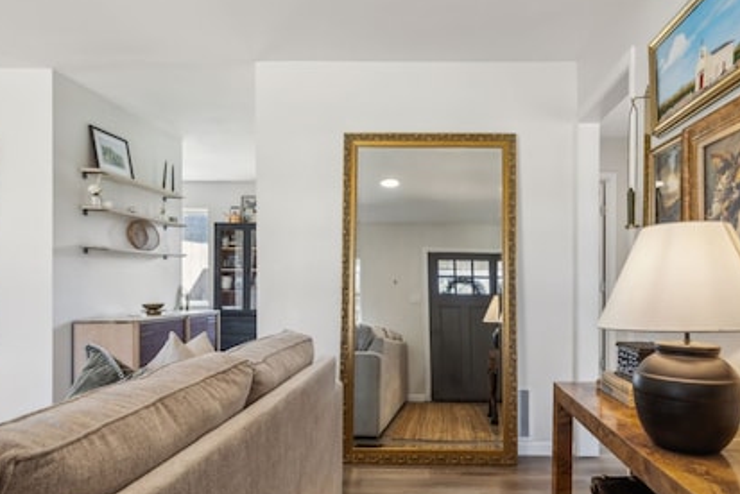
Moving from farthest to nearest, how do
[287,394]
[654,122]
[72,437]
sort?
[654,122] > [287,394] > [72,437]

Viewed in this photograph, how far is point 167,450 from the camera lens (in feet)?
3.82

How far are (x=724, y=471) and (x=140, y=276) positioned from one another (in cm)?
474

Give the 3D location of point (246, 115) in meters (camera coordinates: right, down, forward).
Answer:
(-1.00, -1.09, 4.90)

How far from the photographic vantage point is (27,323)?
393 cm

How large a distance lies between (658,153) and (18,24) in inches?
131

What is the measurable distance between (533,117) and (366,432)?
2.22m

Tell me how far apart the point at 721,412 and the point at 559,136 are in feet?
8.34

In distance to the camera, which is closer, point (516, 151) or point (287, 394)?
point (287, 394)

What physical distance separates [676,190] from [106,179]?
393cm

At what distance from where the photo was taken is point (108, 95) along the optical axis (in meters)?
4.47

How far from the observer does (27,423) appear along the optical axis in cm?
98

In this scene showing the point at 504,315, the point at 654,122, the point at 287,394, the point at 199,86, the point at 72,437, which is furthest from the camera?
the point at 199,86

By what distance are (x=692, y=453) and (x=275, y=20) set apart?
2.81 meters

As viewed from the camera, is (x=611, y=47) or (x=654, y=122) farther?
(x=611, y=47)

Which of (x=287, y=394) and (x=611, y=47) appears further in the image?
(x=611, y=47)

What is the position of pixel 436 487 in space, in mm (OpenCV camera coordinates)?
(363, 1293, 2954)

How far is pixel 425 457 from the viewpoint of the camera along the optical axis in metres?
3.31

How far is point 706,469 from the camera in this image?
114 cm

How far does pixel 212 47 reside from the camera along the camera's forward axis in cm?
351

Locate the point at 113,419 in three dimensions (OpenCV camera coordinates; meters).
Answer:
(-0.46, 0.32, 1.07)

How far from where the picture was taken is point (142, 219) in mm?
4884

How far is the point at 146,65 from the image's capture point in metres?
3.84
